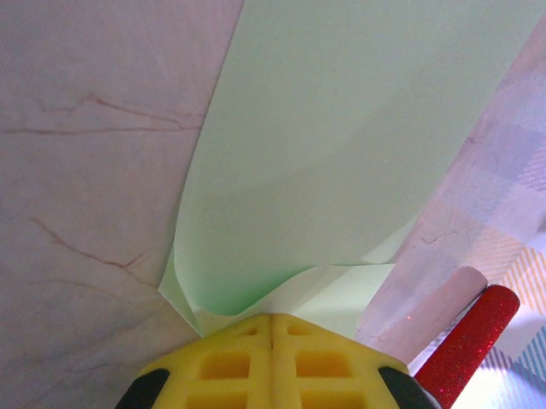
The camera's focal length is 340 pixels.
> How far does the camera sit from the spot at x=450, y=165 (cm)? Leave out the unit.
12.7
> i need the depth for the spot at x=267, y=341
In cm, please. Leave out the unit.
7.4
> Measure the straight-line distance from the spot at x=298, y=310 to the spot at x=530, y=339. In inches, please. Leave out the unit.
24.5
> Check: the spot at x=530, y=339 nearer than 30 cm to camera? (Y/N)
N.
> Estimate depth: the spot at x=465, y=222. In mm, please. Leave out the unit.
186
